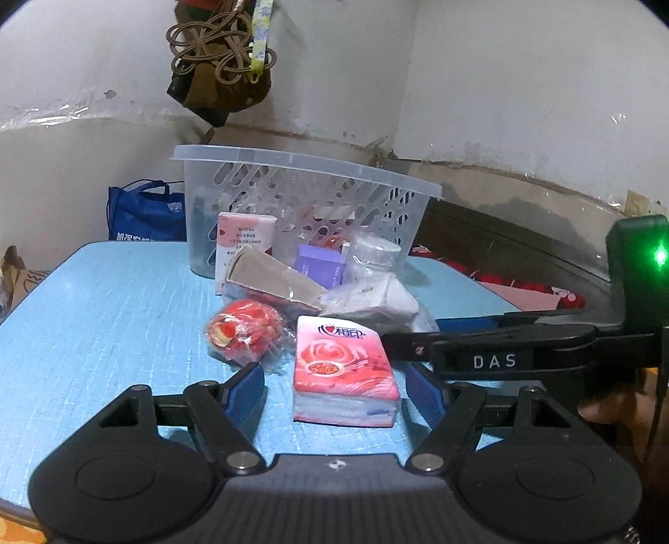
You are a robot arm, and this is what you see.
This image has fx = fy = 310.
Prompt: Tell me how far into the scene the light blue table seen at <105, 317> sits, measured from the camera. Give it in millimeters. Return JSON.
Response: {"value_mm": 198}

Prompt: Which is nearer in depth, the purple box seen at <319, 265> or the cardboard box seen at <271, 280>? Return JSON.
Response: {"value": "cardboard box"}

Prompt: Find the depth of the blue bag seen at <142, 215>. Give it in millimeters. Return JSON.
Response: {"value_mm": 702}

Prompt: Q: distance between the red wrapped ball seen at <245, 328> and the cardboard box seen at <271, 280>? Give it in millimeters. Return JSON.
Response: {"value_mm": 46}

Prompt: I want to know how far the pink tissue pack seen at <343, 373> is from the camera. Give it in millimeters. Return JSON.
Response: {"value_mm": 148}

Prompt: Looking at this photo, is the red wrapped ball seen at <245, 328> farther from the camera than point <248, 132>? Return JSON.
Response: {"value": false}

Prompt: Pick the nearer of point <327, 406> and point <267, 113>. Return JSON.
Response: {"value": "point <327, 406>"}

